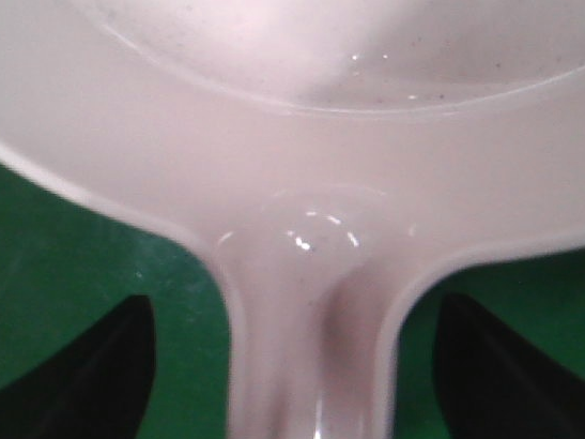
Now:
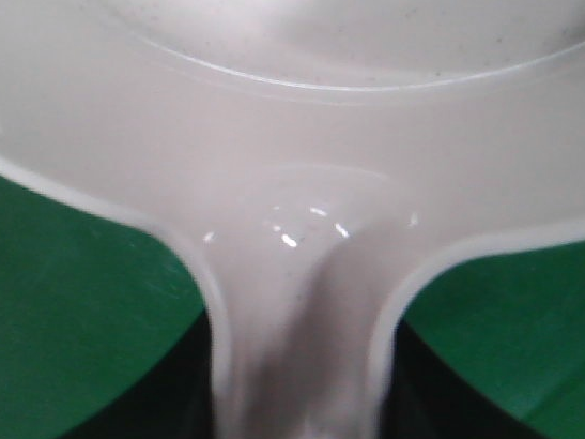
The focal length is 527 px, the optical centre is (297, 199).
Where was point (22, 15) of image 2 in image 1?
out of view
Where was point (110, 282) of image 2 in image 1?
[83, 283]
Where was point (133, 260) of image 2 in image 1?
[106, 254]
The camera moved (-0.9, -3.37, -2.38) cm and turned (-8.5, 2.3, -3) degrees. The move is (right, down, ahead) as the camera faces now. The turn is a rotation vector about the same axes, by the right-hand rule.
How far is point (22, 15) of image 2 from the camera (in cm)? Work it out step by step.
Match in image 1: out of view, so can't triangulate
Estimated depth: about 12.1 cm
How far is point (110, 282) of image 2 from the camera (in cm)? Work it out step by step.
Match in image 1: (83, 283)
Lens distortion: small
Corrected for the turn = (83, 283) rotated by (8.5, -2.3, 3) degrees = (58, 193)
Shift in y = 193 - 282 = -89 px
Pixels from centre = 193 - 199 = -6 px
Depth = (focal length * move down - pixels from centre * move ahead) / shift = (527 * (-3.37) - (-6) * (-2.38)) / (-89) = (-1775.99 - 14.28) / (-89) = -1790.27 / (-89) = 20.1 cm
